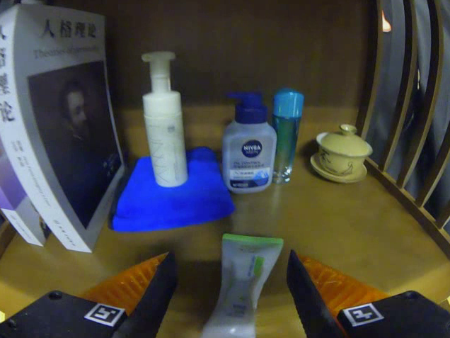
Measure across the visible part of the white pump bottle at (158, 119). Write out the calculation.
Physical size ≈ 4.3 cm
Edges: (144, 121), (182, 117)
Apparent size = √((182 - 144)² + (121 - 117)²) = 38 px
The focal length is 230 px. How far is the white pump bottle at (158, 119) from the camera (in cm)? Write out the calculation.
Depth = focal length × physical size / apparent size = 230 × 4.3 / 38 = 26.0 cm
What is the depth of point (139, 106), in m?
0.32
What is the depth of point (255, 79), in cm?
31.6
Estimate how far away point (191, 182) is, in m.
0.27
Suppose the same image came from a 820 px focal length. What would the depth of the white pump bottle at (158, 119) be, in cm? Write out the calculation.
Depth = focal length × physical size / apparent size = 820 × 4.3 / 38 = 92.8 cm
